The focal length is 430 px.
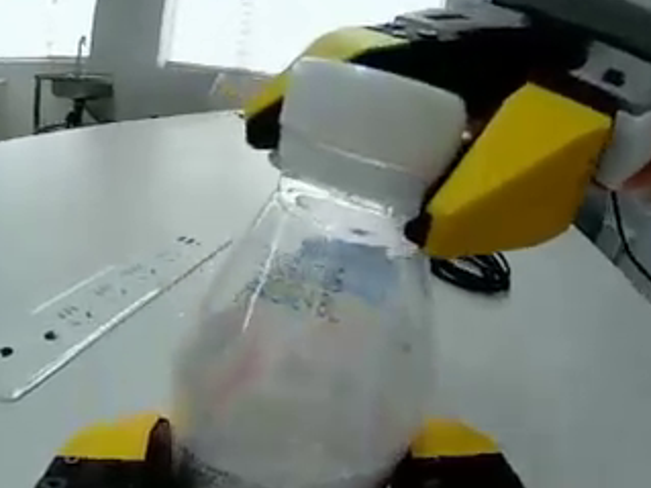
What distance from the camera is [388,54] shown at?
0.107m

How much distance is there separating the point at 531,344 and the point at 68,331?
1.215ft

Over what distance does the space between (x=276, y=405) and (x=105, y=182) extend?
1.851 feet

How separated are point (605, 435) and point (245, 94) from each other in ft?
8.329

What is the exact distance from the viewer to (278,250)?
74 millimetres

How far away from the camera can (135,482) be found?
73mm

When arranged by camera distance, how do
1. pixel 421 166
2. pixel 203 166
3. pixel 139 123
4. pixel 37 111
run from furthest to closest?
pixel 37 111, pixel 139 123, pixel 203 166, pixel 421 166

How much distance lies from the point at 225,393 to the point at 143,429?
0.139 feet

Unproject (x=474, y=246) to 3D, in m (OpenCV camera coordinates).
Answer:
(0.027, 0.000, 0.074)

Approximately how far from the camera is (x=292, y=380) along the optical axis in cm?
7.1

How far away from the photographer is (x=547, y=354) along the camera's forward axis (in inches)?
13.18

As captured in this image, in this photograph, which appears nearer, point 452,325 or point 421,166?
point 421,166

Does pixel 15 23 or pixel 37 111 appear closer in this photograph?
pixel 37 111

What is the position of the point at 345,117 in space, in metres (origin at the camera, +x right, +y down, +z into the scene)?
(0.003, -0.019, 0.064)

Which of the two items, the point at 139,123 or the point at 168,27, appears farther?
the point at 168,27

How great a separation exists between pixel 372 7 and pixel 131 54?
1628mm

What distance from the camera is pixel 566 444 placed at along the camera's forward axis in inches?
9.02

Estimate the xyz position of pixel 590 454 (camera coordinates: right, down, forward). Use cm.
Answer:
(17.9, 13.8, 22.0)

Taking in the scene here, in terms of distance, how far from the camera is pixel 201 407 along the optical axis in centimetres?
7.5

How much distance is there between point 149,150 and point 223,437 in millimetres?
795

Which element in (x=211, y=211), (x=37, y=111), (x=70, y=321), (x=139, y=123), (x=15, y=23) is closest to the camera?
(x=70, y=321)

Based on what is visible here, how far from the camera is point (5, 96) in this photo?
2.407 meters

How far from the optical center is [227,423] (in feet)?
0.238
